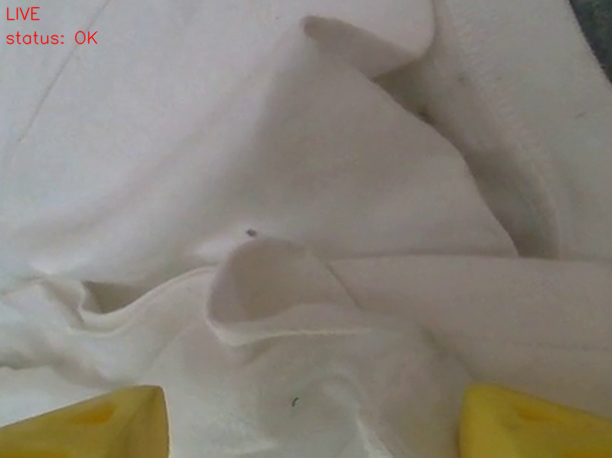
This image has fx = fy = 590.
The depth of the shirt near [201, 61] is 6 in.
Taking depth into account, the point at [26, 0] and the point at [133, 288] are 3 in apart.
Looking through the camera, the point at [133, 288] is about 6 in away.
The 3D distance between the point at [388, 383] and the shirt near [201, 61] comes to 4 in.
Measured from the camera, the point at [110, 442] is 3 in away.
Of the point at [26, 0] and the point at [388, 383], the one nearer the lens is the point at [388, 383].
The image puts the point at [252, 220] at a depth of 5 in.
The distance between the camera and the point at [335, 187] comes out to 5 in.
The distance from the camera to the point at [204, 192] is 5 in.
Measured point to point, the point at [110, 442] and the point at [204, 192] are 3 in apart.
